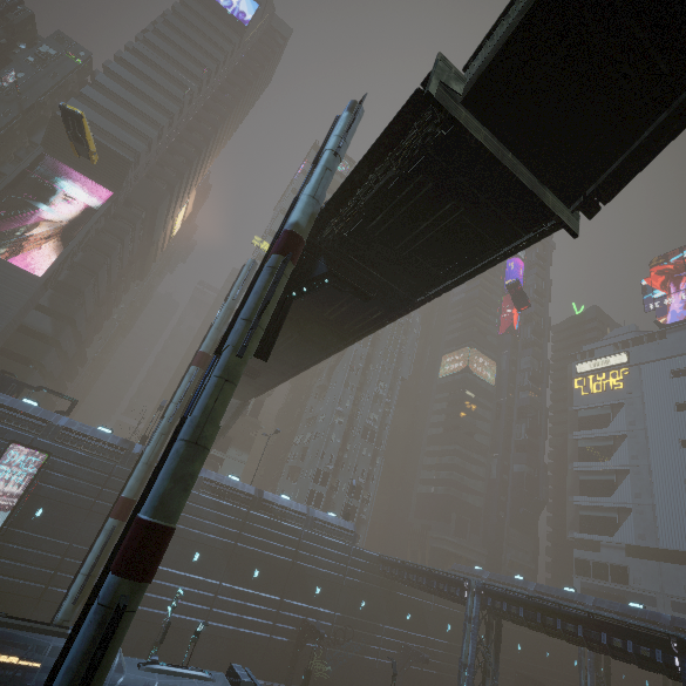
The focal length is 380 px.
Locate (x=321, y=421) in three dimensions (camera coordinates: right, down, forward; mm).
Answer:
(-3403, 12697, 60221)

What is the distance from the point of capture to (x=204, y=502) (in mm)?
33041

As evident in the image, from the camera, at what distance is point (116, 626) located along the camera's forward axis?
6674 millimetres

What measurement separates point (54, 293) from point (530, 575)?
278 feet

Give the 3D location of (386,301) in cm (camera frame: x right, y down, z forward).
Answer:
(181, -170, 1571)

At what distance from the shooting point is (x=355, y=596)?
123ft

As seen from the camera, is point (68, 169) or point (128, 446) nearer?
point (128, 446)

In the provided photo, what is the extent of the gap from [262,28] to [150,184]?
4457 cm

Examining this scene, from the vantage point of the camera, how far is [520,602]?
85.1 feet

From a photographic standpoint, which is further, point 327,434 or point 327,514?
point 327,434

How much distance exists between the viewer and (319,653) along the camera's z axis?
34.1 meters

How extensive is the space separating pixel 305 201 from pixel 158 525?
1052cm

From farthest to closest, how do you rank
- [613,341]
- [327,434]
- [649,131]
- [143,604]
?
[613,341], [327,434], [143,604], [649,131]

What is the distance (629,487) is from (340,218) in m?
70.2

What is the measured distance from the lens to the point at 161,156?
56.6 m

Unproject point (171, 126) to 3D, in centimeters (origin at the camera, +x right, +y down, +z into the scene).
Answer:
(-2470, -3125, 5483)

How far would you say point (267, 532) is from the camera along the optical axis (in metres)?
35.0

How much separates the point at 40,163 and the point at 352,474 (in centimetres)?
5836

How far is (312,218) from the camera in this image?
13.0 metres

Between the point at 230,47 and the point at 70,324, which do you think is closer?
the point at 70,324

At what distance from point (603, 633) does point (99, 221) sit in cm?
6152

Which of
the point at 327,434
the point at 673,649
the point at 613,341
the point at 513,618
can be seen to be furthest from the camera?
the point at 613,341

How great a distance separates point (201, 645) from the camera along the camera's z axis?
30.0 m
